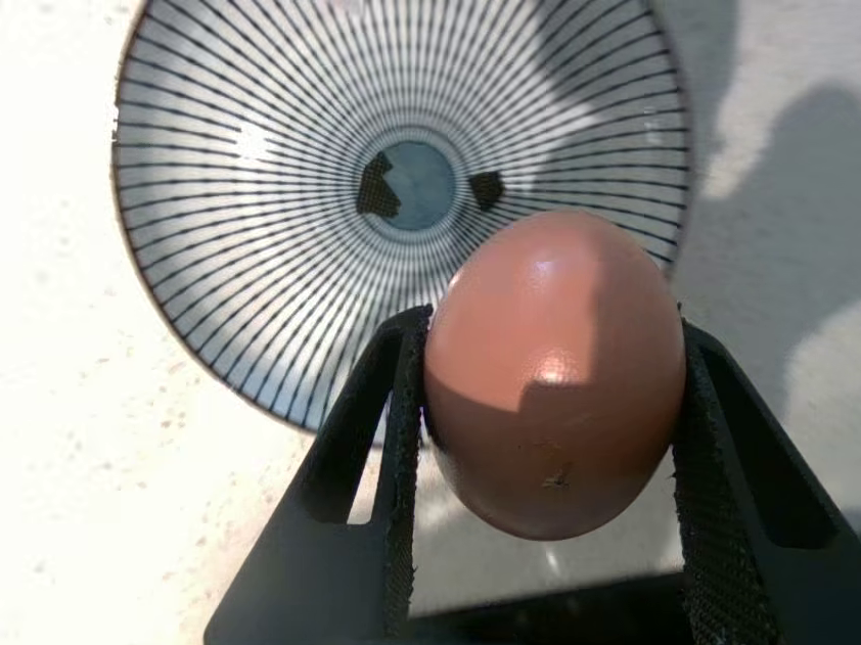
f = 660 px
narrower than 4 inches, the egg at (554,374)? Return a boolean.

True

